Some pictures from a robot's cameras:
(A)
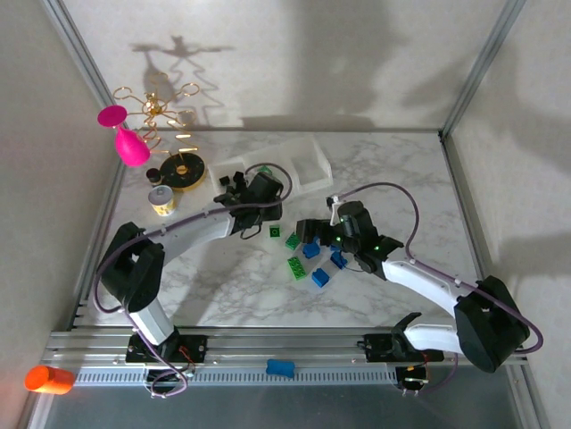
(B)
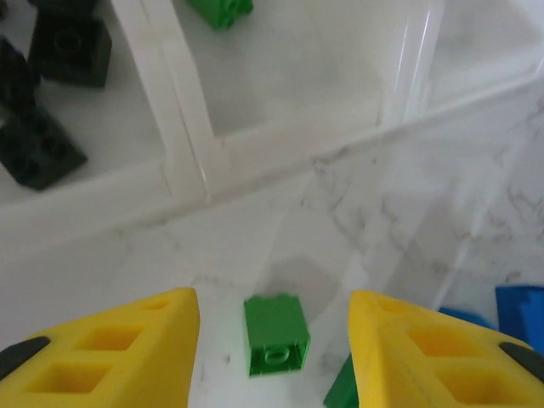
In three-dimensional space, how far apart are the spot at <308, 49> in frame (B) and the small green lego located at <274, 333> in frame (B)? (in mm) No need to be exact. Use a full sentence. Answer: The straight-line distance between the spot at <308, 49> in frame (B) and the small green lego located at <274, 333> in frame (B) is 180 mm.
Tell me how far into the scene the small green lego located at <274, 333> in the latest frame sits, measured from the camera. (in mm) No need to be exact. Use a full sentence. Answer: The camera sees the small green lego located at <274, 333> in the latest frame at a depth of 169 mm.
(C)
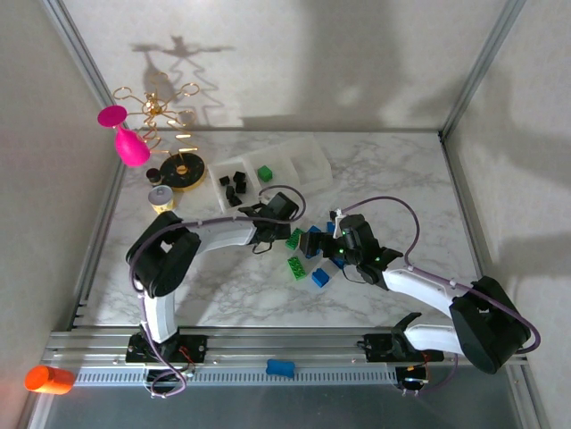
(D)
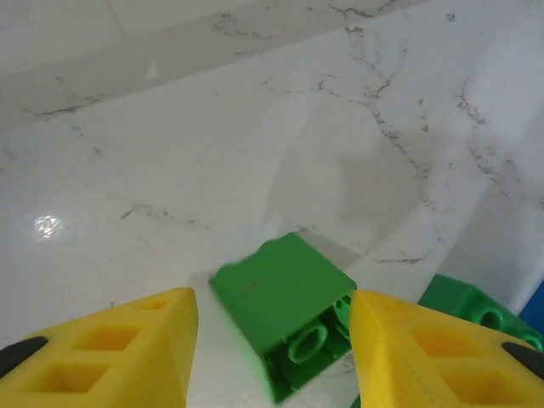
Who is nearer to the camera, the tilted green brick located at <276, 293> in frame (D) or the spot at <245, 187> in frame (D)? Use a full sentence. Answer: From the camera's viewpoint, the closer of the tilted green brick located at <276, 293> in frame (D) and the spot at <245, 187> in frame (D) is the tilted green brick located at <276, 293> in frame (D).
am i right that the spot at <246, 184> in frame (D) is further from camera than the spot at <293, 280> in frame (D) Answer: yes
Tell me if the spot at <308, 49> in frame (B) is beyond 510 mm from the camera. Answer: no
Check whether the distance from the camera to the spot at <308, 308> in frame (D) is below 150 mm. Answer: yes
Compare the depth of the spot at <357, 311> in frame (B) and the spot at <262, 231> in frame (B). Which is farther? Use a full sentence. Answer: For the spot at <357, 311> in frame (B) versus the spot at <262, 231> in frame (B), the deeper object is the spot at <262, 231> in frame (B).
